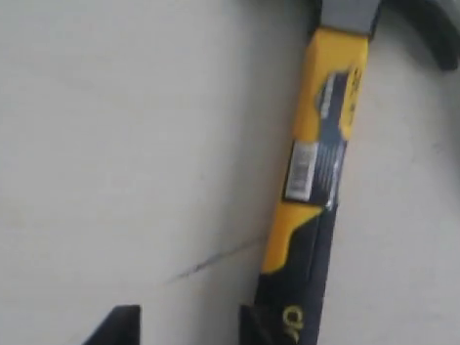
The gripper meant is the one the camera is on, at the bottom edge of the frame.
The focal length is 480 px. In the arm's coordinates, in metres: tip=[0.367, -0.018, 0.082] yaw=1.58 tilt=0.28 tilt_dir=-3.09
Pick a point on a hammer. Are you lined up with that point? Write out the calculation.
Hammer: pixel (293, 276)
Where the gripper would land: (194, 267)
Error right in the picture ~ 0.040 m
Error up in the picture ~ 0.002 m
Picture right, in the arm's axes = (cos(yaw), sin(yaw)) = (cos(1.58), sin(1.58)) = (-0.009, 1.000)
Picture up, in the arm's axes = (-sin(yaw), cos(yaw)) = (-1.000, -0.009)
Move = error right * picture right + error up * picture up = 0.040 * (-0.009, 1.000) + 0.002 * (-1.000, -0.009) = (-0.002, 0.040) m
Goal = tip + move = (0.367, -0.018) + (-0.002, 0.040) = (0.365, 0.022) m
Distance to move = sqrt((-0.002)**2 + 0.040**2) = 0.040 m
Lined up (within 0.02 m)? 0.040 >= 0.02, so no
